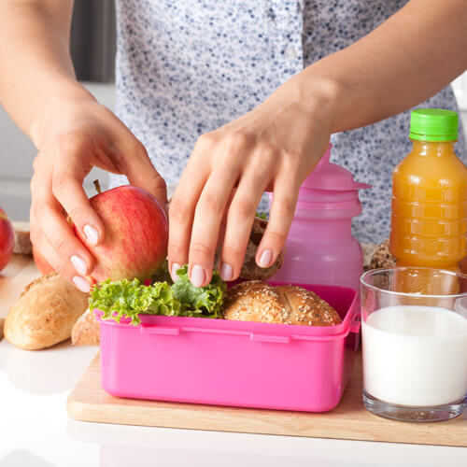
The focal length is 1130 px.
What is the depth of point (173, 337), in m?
0.81
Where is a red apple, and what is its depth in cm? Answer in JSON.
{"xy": [128, 234], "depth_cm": 86.5}
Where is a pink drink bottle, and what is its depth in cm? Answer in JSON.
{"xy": [324, 230], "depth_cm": 92.1}
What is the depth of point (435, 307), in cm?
79.6
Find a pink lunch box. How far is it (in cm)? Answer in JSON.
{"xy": [233, 360], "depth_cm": 81.1}
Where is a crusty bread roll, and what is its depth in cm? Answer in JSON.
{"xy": [277, 305], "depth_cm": 81.9}
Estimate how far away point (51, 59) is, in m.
1.07
